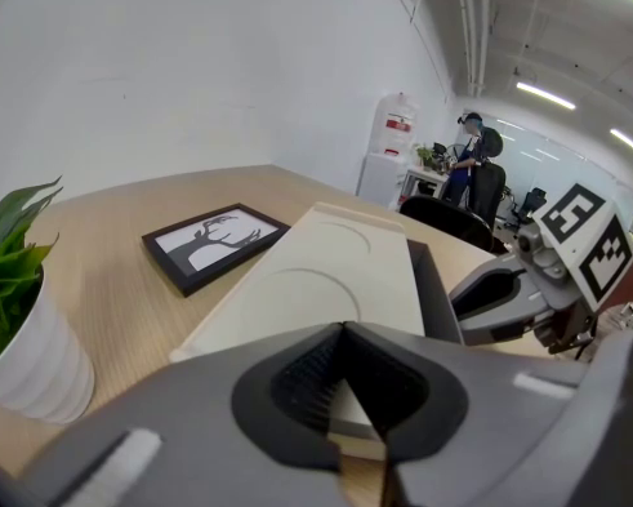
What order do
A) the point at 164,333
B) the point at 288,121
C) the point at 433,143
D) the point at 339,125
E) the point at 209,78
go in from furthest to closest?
1. the point at 433,143
2. the point at 339,125
3. the point at 288,121
4. the point at 209,78
5. the point at 164,333

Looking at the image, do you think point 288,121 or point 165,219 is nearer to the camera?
point 165,219

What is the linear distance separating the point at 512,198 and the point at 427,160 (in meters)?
2.631

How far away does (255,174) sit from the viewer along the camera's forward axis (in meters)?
0.642

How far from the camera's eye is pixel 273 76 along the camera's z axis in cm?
58.5

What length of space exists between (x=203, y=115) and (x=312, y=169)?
631 millimetres

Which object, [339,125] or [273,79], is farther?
[339,125]

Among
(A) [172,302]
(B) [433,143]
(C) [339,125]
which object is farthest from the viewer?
(B) [433,143]

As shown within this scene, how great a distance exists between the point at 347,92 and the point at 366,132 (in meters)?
0.378

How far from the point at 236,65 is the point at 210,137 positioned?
0.274m

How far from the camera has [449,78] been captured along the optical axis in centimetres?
195.5

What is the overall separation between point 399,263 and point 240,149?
0.757 m

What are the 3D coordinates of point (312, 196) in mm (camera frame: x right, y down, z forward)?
(-12, -161, 538)

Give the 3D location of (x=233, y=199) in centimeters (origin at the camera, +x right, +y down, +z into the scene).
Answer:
(-20.0, -12.7, 44.2)

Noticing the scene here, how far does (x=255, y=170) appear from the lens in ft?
2.244

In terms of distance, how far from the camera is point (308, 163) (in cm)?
97.8

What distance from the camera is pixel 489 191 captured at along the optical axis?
0.840m

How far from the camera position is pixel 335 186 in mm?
1259

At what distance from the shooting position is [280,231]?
1.087ft

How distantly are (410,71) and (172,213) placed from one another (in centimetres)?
208.6

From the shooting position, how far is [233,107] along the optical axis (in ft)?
1.856

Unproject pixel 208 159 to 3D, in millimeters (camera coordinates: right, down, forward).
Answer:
(-396, -327, 609)
